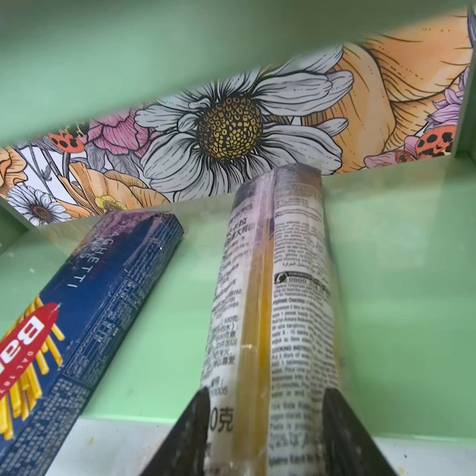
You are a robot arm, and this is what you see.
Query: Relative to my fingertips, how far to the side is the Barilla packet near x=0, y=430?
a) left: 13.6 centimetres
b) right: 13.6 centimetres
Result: a) left: 13.6 centimetres
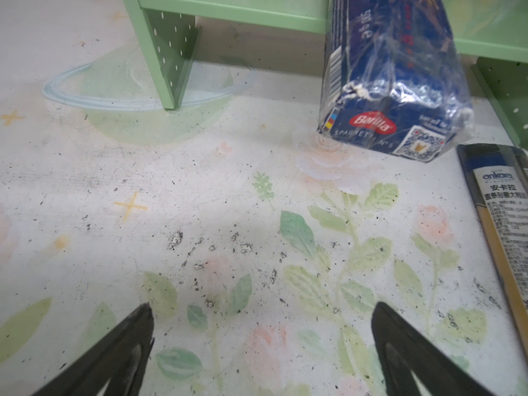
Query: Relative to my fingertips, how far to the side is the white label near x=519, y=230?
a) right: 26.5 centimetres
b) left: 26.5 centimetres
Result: a) right: 26.5 centimetres
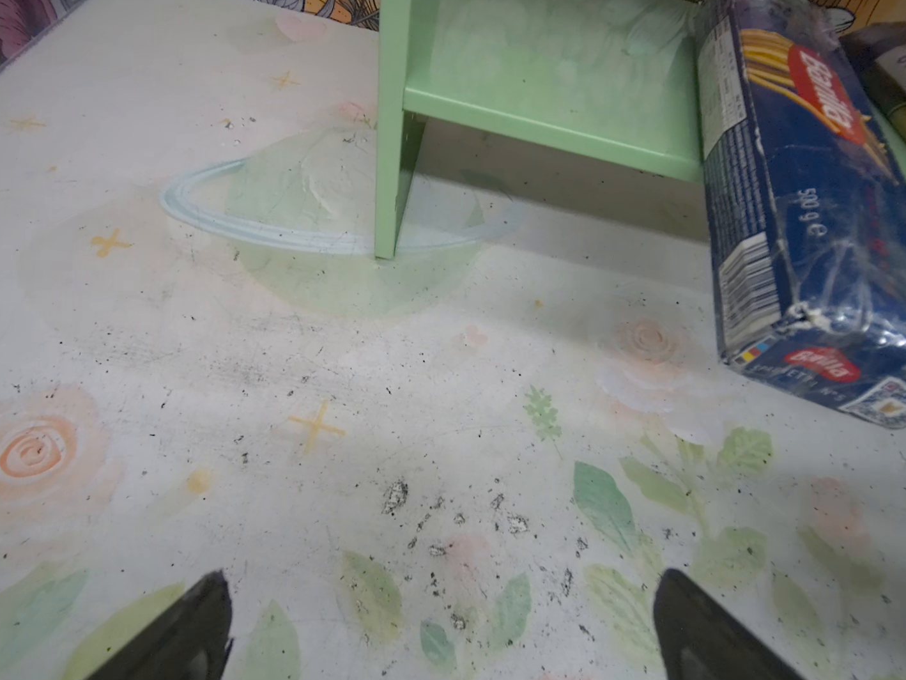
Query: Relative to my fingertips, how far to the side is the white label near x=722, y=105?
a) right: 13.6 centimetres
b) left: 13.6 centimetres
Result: a) right: 13.6 centimetres
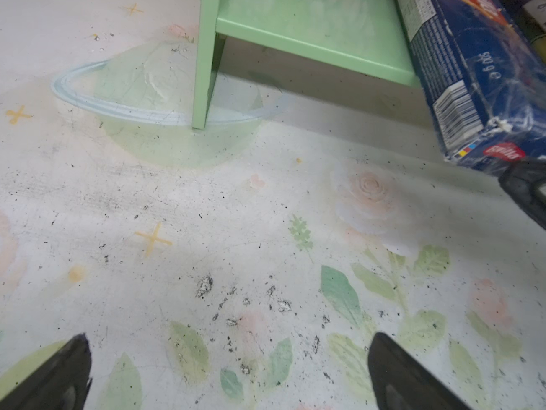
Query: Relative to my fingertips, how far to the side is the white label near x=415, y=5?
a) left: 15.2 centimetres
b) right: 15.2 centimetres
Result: b) right: 15.2 centimetres
